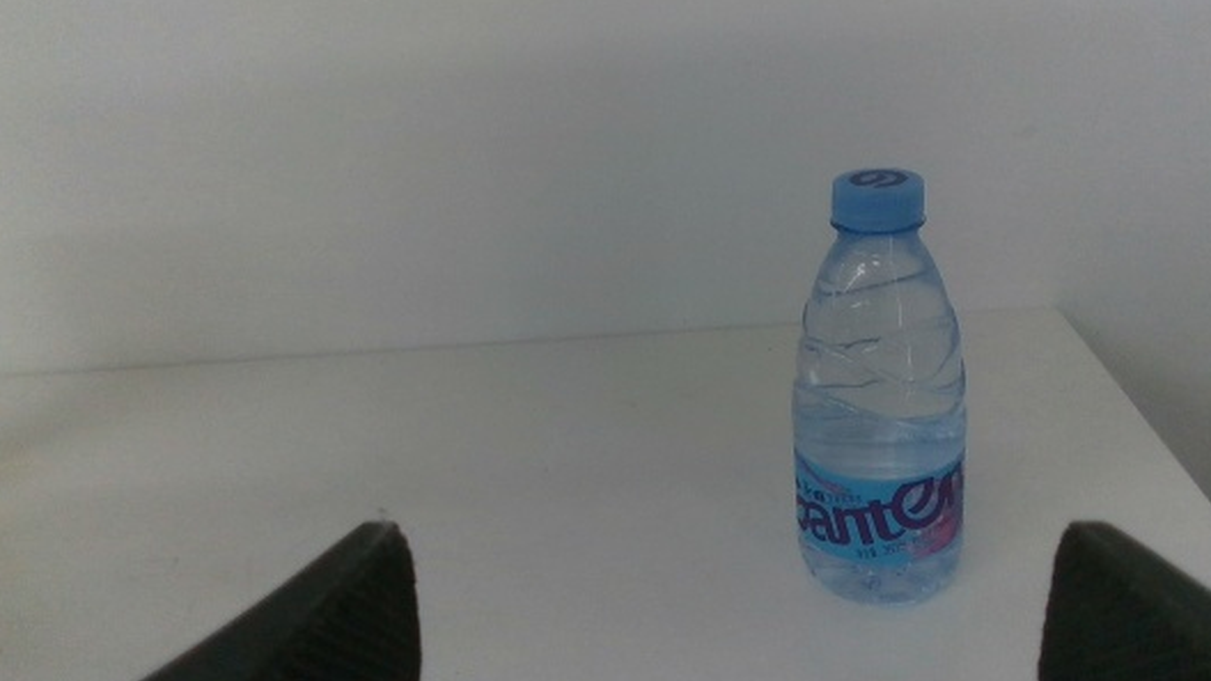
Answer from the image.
<question>Hey, how wide's the bottle near <884, 379>? [cm] Answer in JSON.</question>
<answer>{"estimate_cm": 6.2}</answer>
<question>Give me the depth of the bottle near <884, 379>. [cm] Answer in JSON.</question>
<answer>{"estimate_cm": 36.8}</answer>
